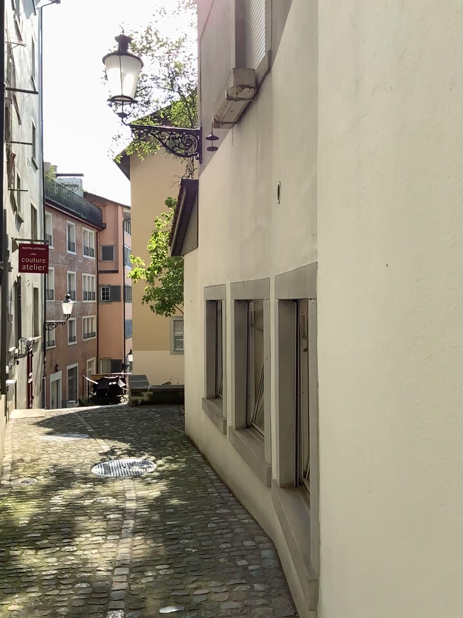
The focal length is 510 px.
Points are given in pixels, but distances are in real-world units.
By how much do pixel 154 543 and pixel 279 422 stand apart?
4.01 ft

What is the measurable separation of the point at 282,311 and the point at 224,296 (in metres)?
1.67

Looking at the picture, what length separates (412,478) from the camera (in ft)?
3.73

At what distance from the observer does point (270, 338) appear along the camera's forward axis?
132 inches

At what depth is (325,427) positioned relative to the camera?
6.53 feet

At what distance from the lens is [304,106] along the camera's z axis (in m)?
2.37

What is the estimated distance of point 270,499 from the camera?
3246 millimetres

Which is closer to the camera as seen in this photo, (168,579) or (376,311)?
(376,311)

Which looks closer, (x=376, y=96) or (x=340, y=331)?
(x=376, y=96)

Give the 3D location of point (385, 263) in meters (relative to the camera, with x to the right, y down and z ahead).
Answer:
(0.39, -0.11, 1.32)

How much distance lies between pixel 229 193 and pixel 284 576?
10.4ft

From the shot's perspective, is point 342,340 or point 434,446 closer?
point 434,446

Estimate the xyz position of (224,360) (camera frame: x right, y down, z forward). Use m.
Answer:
(-0.08, 0.50, 4.93)

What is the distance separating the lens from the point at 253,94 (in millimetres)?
3803

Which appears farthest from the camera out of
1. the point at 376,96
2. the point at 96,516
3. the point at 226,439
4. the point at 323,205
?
the point at 226,439

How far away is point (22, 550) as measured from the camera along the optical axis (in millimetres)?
3396

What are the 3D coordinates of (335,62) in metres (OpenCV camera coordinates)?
(0.36, -0.86, 1.80)

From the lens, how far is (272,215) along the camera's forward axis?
3.33m

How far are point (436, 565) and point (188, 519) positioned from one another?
3232 mm

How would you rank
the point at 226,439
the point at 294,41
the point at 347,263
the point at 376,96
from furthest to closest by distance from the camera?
the point at 226,439 → the point at 294,41 → the point at 347,263 → the point at 376,96

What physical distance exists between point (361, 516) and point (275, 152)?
2.34 meters

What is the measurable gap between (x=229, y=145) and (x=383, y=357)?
3.81 meters

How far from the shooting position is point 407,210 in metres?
1.17
